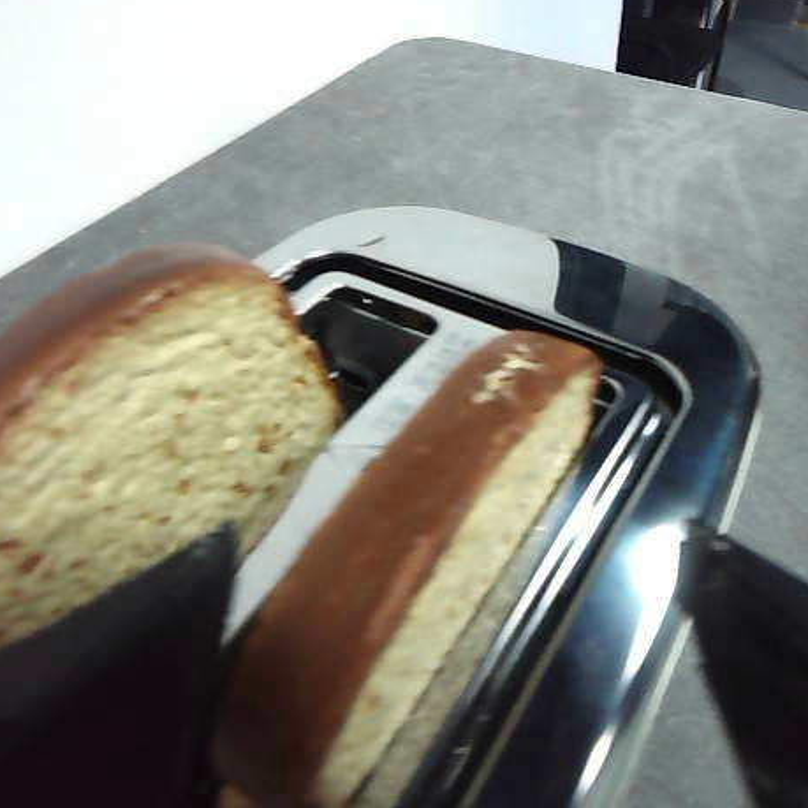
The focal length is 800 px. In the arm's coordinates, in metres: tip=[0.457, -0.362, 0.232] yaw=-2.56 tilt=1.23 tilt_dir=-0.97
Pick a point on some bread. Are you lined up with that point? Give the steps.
Bread: pixel (349, 639)
Spot straight below the gripper: (457, 548)
Gap right in the image ~ -0.014 m
Gap up in the image ~ -0.022 m
Image right, in the arm's axes = (cos(yaw), sin(yaw)) = (cos(-2.56), sin(-2.56)) = (-0.836, -0.549)
Image up, in the arm's axes = (-sin(yaw), cos(yaw)) = (0.549, -0.836)
Move = gap right * image right + gap up * image up = -0.014 * (-0.836, -0.549) + (-0.022) * (0.549, -0.836) = (0.000, 0.026) m
Goal = tip + move = (0.457, -0.362) + (0.000, 0.026) = (0.457, -0.336) m
Length of the move = sqrt(0.000**2 + 0.026**2) = 0.026 m
Lined up (within 0.02 m)? 0.026 >= 0.02, so no
